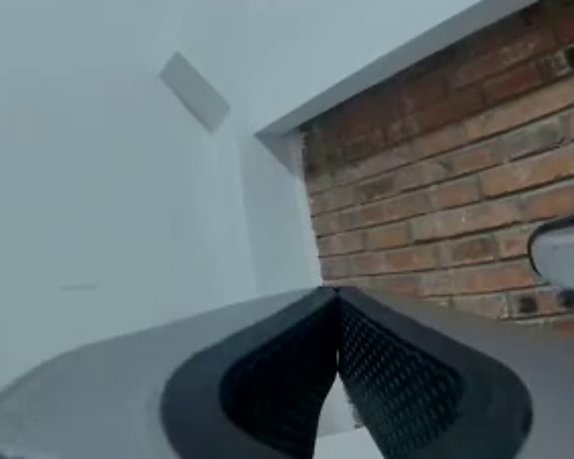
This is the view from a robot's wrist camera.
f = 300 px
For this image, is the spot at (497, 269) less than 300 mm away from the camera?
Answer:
No.
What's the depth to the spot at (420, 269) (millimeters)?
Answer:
646
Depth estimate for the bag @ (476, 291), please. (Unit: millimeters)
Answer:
Not in view.
